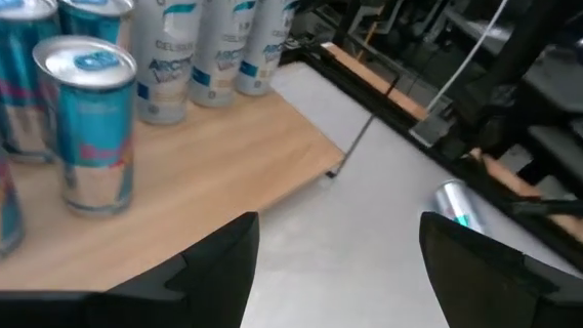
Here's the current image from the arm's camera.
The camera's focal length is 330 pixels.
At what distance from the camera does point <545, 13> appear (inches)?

Seen from the camera, point <545, 13> lies at a depth of 16.9 inches.

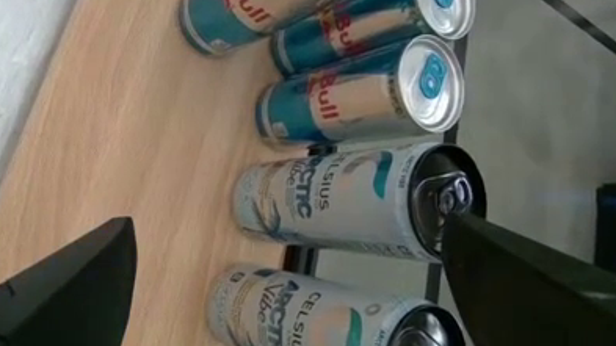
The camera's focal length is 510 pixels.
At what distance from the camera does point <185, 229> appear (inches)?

Seen from the camera, point <185, 229> lies at a depth of 13.0 inches.

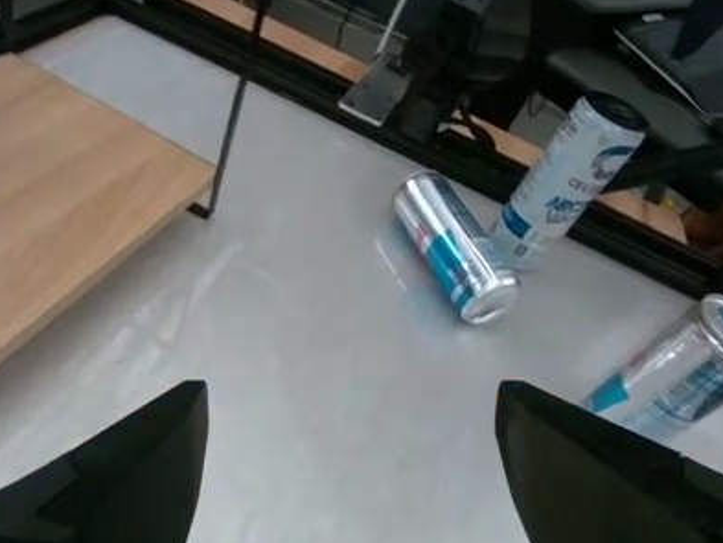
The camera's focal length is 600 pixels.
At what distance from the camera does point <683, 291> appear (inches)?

Seen from the camera, point <683, 291> lies at a depth of 25.7 inches.

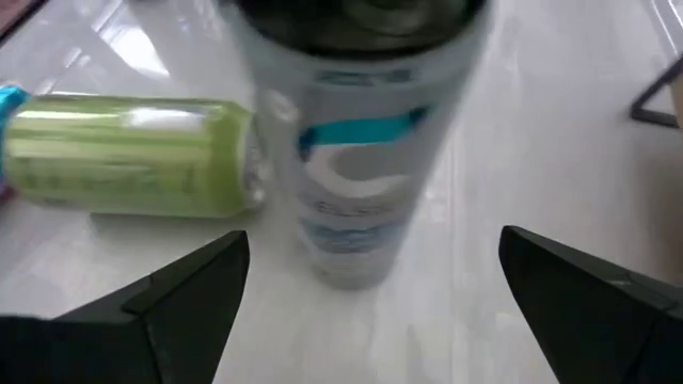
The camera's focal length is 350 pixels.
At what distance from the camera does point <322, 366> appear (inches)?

Seen from the camera, point <322, 366> lies at a depth of 6.9 inches.

